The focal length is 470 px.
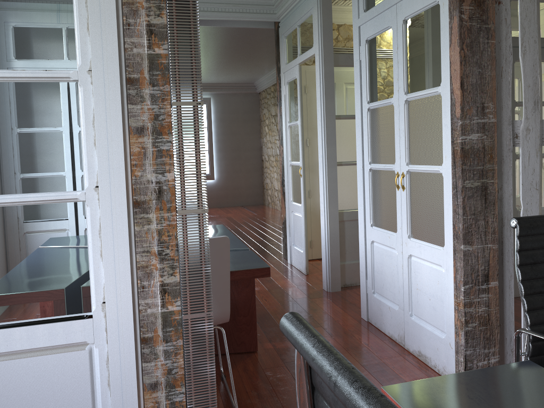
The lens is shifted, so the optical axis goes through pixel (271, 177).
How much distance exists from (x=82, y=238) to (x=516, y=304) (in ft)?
11.4

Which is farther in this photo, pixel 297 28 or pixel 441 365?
pixel 297 28

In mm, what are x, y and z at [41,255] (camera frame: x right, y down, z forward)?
(-823, 279, 1681)

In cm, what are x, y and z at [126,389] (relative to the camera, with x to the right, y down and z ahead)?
(-54, 79, 175)

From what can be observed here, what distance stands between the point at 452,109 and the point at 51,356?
184 cm

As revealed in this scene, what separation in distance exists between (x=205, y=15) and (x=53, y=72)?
3.71m

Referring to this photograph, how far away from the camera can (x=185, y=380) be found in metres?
1.85

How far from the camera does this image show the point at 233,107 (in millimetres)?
11561

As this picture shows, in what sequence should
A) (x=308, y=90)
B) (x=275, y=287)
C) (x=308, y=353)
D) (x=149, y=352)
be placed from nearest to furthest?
(x=308, y=353) < (x=149, y=352) < (x=275, y=287) < (x=308, y=90)

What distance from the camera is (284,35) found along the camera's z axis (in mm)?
5206

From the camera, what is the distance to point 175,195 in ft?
5.76

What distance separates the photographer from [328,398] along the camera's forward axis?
0.72 m

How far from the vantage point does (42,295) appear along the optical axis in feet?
5.54

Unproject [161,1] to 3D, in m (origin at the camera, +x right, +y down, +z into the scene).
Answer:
(-0.40, -0.64, 1.71)

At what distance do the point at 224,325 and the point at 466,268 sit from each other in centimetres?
164

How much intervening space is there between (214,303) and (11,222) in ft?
3.19

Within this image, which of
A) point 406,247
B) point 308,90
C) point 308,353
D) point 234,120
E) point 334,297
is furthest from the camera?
point 234,120

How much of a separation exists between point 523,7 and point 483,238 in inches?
40.4

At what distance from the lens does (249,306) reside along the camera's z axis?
3.04 meters

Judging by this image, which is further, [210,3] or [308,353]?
[210,3]

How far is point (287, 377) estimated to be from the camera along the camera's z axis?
2.70m

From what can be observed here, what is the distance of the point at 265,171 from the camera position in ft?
37.7

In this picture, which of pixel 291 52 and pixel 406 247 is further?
pixel 291 52
